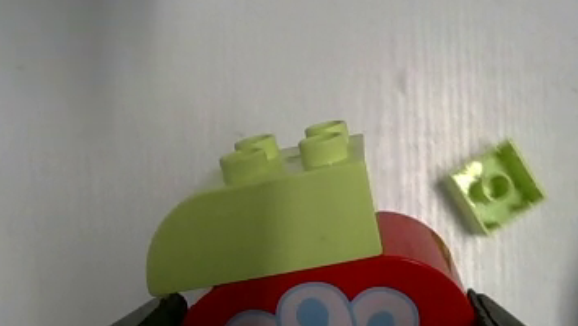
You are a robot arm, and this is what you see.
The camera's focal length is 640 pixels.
Taking its longest dimension, the green lego at (x=290, y=211) measures about 41 millimetres.
